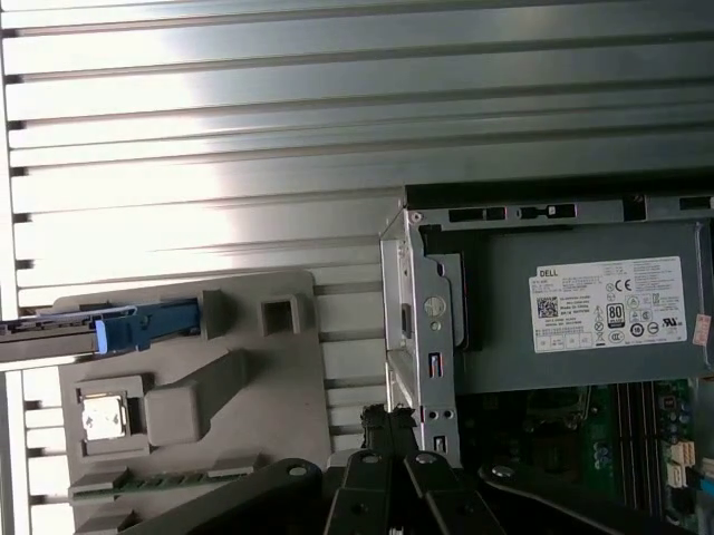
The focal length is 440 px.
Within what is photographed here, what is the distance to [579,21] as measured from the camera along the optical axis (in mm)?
379

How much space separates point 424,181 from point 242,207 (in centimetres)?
15.6

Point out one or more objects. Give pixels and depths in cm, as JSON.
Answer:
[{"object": "disk", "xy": [113, 332], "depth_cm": 21.2}, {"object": "open computer case", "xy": [420, 323], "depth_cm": 20.2}]

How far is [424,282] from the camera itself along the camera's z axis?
202mm

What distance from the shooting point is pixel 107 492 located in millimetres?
337

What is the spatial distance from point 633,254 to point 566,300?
0.135 feet

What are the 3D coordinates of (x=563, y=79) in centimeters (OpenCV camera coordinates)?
(17.9, -16.7, 37.8)

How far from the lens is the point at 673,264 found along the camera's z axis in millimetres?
219

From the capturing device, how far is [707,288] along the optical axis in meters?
0.219

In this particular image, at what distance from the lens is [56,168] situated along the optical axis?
0.373 metres

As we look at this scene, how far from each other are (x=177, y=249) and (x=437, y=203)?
25.2 centimetres

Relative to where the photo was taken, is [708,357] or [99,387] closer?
[708,357]

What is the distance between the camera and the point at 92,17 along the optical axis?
0.374 m

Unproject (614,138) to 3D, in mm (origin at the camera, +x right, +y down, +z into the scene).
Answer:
(223, -116, 378)

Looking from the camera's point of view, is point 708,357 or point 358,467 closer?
point 358,467

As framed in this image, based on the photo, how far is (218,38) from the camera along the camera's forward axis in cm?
37.5
